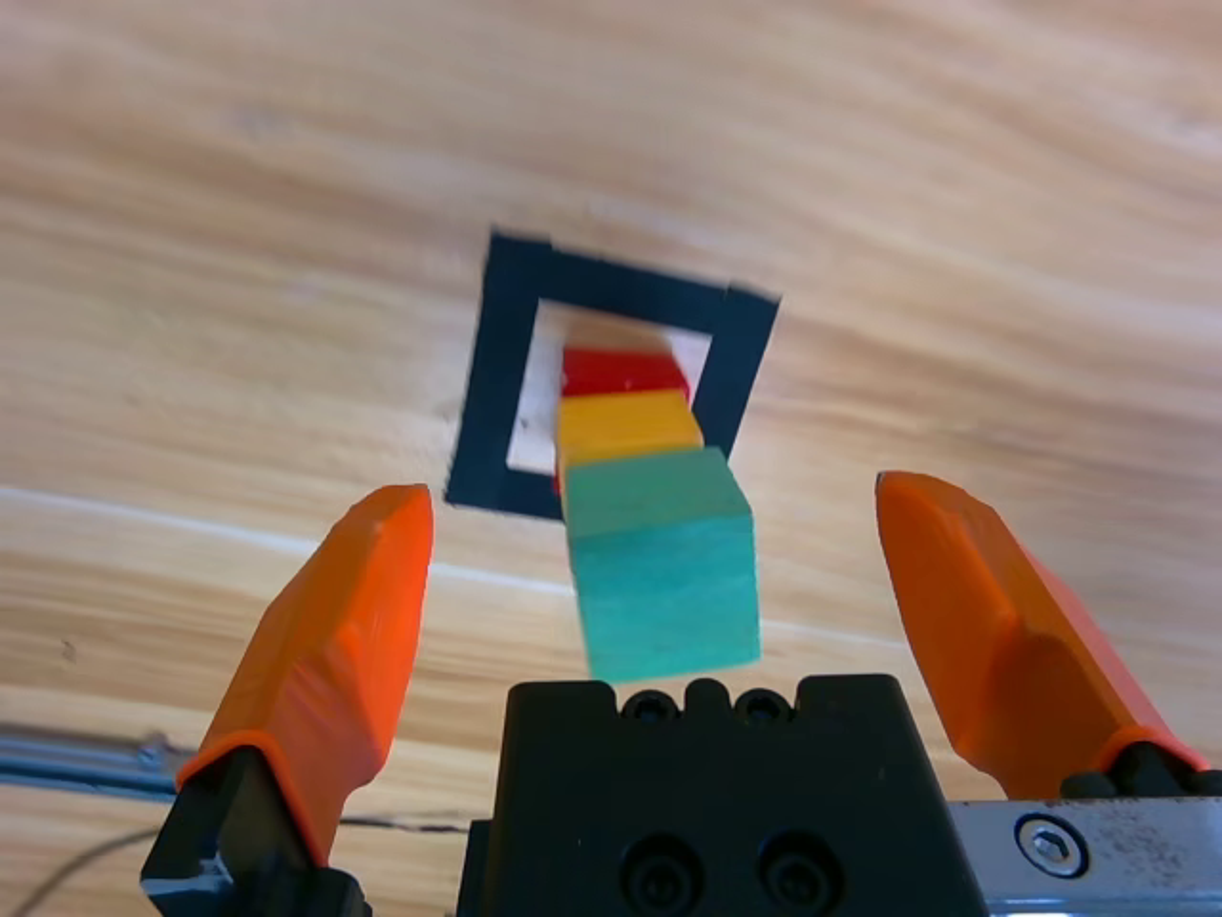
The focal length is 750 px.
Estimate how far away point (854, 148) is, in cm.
24.7
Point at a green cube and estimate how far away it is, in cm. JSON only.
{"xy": [659, 524], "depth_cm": 16.2}
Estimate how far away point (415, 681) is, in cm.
31.8
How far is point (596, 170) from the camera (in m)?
0.245
